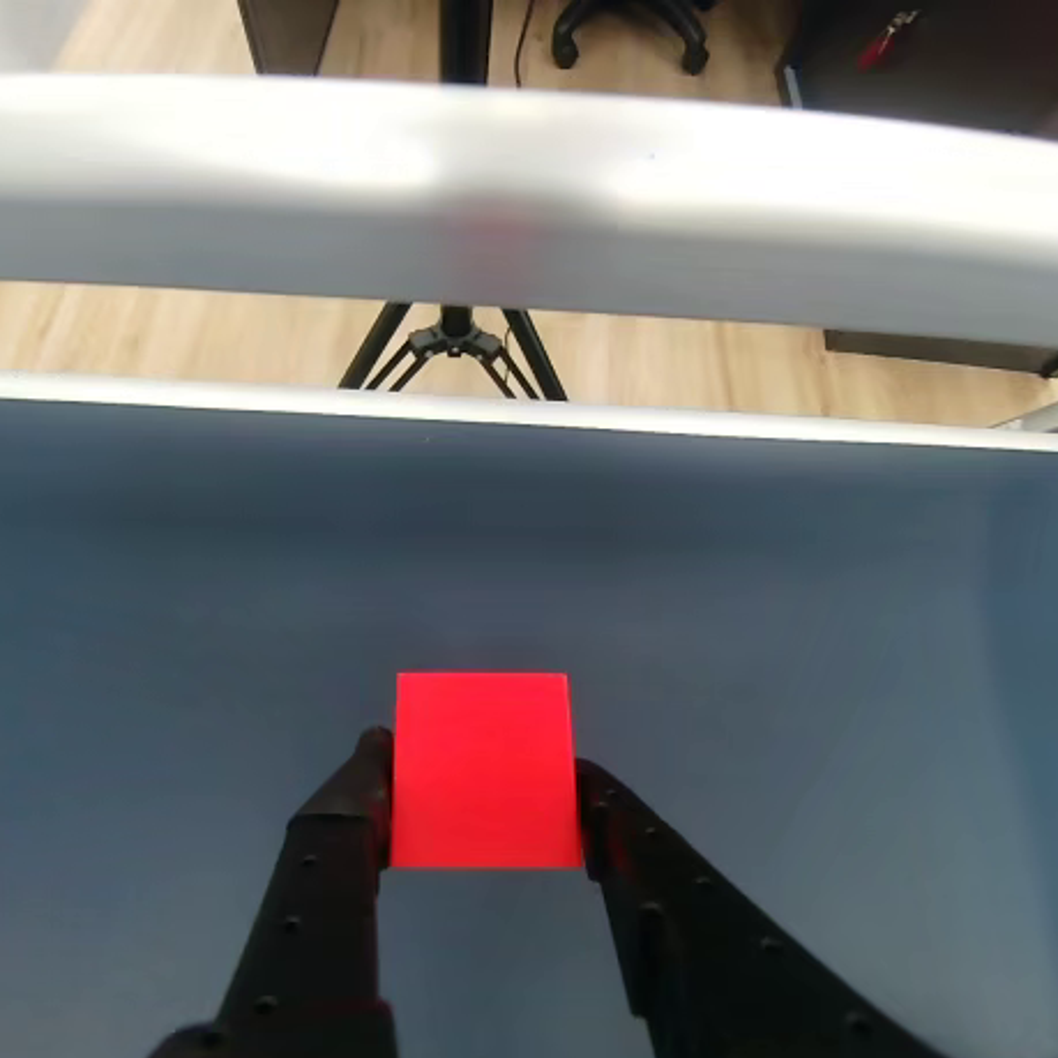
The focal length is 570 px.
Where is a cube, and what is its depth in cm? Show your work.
Location: (482, 771)
Opposite edges: (393, 769), (575, 769)
Size in pixels = 575 - 393 = 182 px
Actual size ≈ 3.7 cm
Depth = focal length · actual size / size in pixels = 570 · 3.7 / 182 = 11.6 cm
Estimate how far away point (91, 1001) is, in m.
0.143
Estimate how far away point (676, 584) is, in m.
0.172
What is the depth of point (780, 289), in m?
0.119
